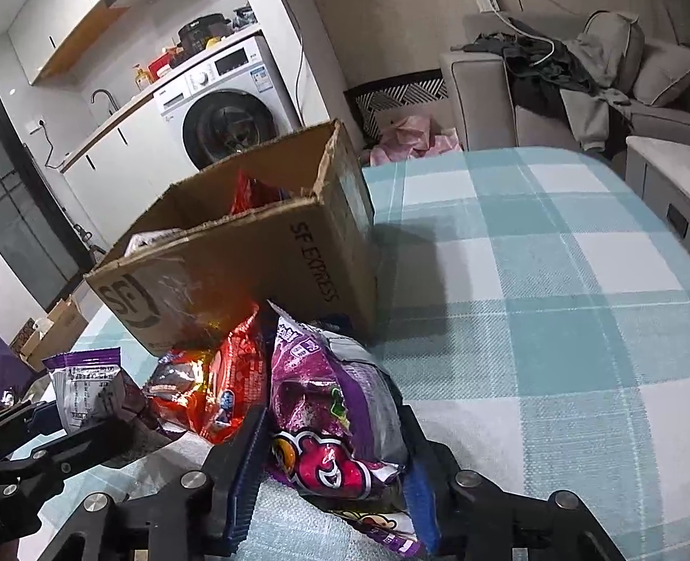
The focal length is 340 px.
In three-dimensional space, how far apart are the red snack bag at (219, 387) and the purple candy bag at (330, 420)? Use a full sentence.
The distance from the red snack bag at (219, 387) to the purple candy bag at (330, 420) is 101 mm.
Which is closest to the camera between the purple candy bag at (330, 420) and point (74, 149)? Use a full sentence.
Looking at the purple candy bag at (330, 420) and point (74, 149), what sits nearer the lens is the purple candy bag at (330, 420).
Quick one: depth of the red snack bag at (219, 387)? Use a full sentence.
The depth at the red snack bag at (219, 387) is 172 mm.
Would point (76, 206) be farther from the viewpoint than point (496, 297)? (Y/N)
Y.
